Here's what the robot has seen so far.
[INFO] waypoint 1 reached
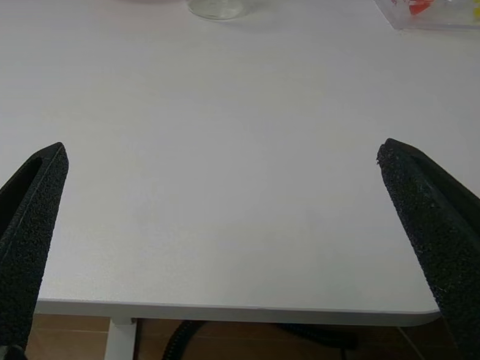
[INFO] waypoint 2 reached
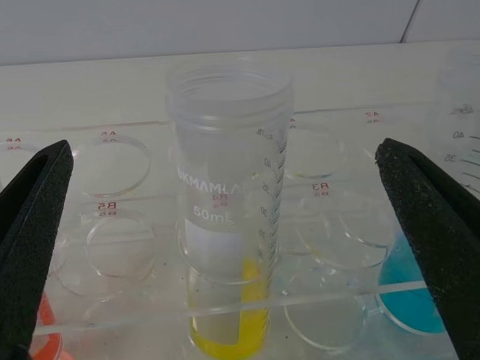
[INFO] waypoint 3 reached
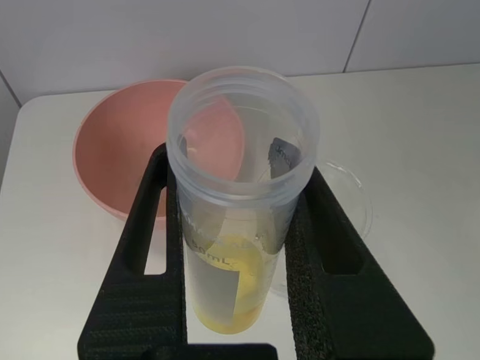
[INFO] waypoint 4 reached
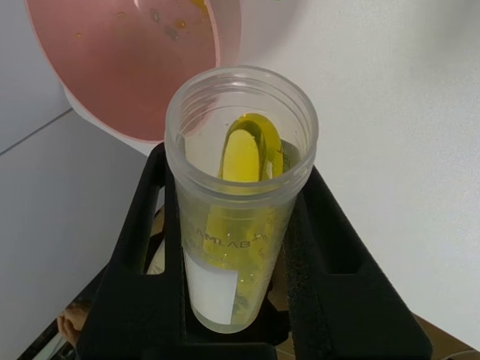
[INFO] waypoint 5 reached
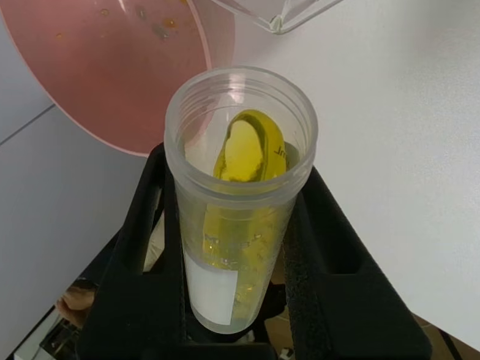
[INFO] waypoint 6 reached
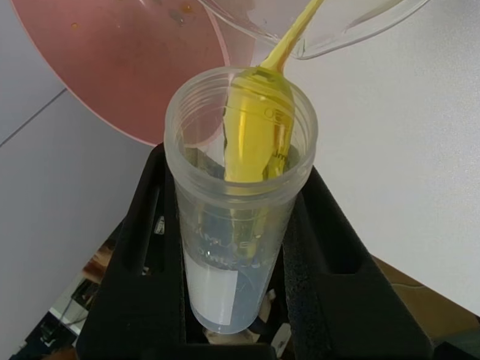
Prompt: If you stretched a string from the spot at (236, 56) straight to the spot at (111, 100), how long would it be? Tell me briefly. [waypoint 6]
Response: Around 0.120 m, point to point.

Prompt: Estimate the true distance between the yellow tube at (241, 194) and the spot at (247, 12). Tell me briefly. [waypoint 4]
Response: Just about 0.204 m.

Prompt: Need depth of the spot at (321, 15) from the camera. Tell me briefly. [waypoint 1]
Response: 0.467 m, roughly.

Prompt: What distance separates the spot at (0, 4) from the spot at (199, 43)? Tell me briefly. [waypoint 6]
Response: Roughly 0.162 m in a straight line.

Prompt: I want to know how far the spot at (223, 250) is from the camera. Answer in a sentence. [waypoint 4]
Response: I'd estimate 0.108 m.

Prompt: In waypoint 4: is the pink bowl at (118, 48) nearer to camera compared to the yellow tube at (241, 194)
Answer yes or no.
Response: no

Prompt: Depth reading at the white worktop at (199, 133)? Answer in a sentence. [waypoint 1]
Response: It's roughly 0.314 m from the lens.

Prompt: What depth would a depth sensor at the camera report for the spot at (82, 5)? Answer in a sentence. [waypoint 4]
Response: The camera is 0.262 m from the spot at (82, 5).

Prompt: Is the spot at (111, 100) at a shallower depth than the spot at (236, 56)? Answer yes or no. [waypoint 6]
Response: no

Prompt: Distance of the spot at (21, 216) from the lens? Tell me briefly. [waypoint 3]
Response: Looks like 0.380 m.

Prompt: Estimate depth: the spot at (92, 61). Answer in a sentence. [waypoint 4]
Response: It's roughly 0.278 m from the lens.

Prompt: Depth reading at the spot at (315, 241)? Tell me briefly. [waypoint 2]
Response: 0.211 m or so.

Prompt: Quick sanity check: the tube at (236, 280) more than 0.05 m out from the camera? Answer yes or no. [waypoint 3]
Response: yes

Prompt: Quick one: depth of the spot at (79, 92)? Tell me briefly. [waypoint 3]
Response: Depth: 0.456 m.

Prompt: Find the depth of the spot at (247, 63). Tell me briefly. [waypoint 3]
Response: Approximately 0.456 m.

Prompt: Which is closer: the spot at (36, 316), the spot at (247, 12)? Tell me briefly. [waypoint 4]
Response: Looks like the spot at (247, 12).

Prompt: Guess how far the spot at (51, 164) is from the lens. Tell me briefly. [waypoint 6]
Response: 0.438 m.

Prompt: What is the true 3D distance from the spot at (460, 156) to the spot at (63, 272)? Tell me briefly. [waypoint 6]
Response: About 0.562 m.

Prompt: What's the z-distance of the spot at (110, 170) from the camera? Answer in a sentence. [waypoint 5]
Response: The depth is 0.602 m.

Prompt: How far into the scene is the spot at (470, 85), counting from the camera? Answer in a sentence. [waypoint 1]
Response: I'd estimate 0.398 m.

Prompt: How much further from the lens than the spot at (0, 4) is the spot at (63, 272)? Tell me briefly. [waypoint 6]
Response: Something like 0.325 m.

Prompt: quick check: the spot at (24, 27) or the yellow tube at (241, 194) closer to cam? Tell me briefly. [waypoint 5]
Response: The yellow tube at (241, 194), it seems.

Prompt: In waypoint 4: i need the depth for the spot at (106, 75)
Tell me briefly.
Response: About 0.282 m.

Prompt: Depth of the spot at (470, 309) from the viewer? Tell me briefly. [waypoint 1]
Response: Roughly 0.085 m.

